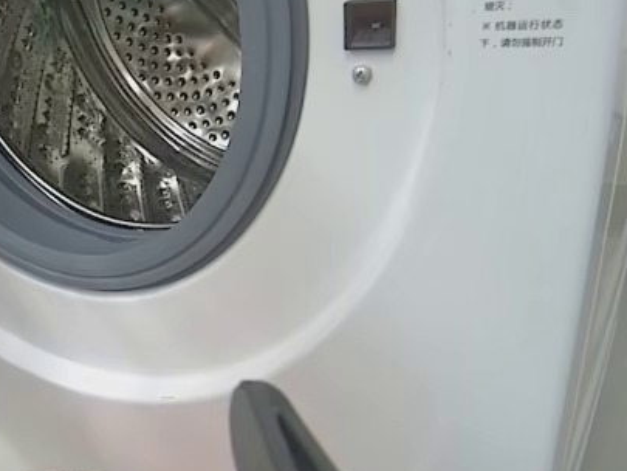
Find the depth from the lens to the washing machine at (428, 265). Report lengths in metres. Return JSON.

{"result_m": 0.382}

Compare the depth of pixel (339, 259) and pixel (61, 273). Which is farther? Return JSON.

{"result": "pixel (61, 273)"}

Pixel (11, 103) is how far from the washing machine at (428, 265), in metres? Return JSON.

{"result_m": 0.365}

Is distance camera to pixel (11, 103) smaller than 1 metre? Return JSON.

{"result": true}

